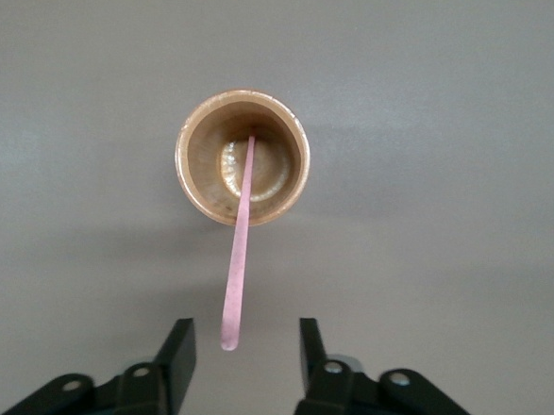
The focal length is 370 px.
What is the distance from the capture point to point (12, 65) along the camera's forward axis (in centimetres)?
33.9

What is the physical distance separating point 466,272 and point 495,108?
156mm

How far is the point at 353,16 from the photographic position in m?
0.33

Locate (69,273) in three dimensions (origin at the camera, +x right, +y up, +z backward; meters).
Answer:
(-0.205, -0.065, -0.355)

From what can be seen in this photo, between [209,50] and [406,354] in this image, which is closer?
[209,50]

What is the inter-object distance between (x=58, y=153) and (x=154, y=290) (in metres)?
0.16

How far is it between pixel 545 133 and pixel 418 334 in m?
0.22

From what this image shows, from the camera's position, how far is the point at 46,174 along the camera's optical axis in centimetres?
34.8

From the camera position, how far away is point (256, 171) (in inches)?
13.60

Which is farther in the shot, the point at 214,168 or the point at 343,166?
the point at 343,166

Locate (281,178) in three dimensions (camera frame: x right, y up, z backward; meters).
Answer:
(0.004, 0.028, -0.350)

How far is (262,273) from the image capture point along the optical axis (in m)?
0.35

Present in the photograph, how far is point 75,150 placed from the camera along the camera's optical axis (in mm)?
346

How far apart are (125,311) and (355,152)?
0.27 m

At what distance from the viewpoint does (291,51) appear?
0.34m

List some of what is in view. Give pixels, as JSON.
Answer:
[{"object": "orange-brown cup", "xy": [242, 157]}]

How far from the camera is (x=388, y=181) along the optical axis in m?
0.35
